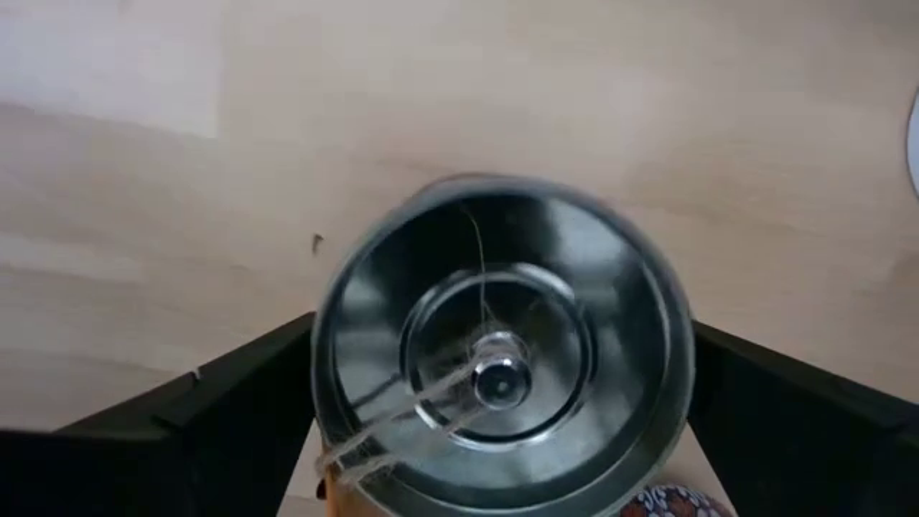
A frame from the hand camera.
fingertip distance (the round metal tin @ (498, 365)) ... 0.026 m
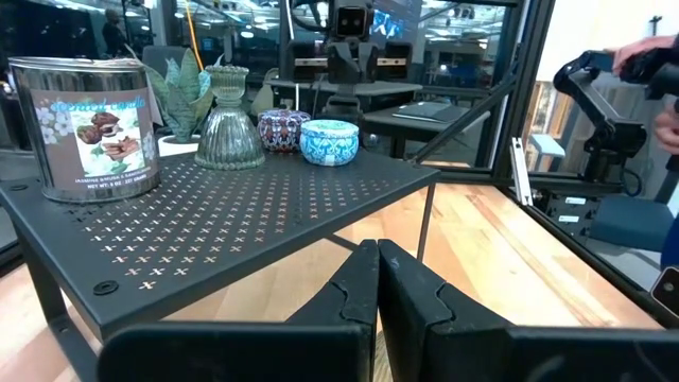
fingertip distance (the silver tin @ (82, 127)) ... 0.217 m
